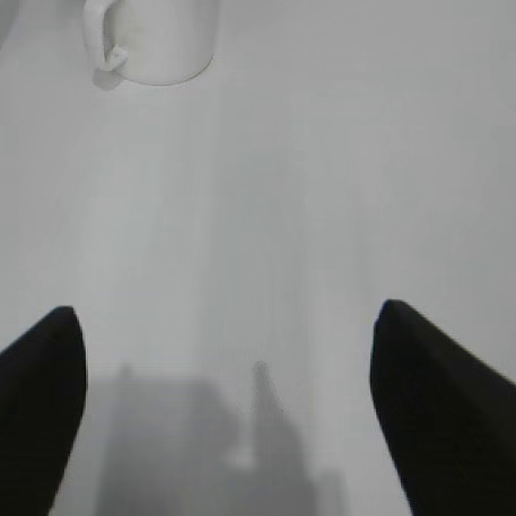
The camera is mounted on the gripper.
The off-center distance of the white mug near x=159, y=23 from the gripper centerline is 4.2 centimetres to the left.
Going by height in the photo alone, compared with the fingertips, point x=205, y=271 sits higher.
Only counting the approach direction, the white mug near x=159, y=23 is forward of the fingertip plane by 29.1 centimetres.
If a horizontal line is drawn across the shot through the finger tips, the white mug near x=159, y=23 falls above it.
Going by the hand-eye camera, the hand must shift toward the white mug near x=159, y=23 up.
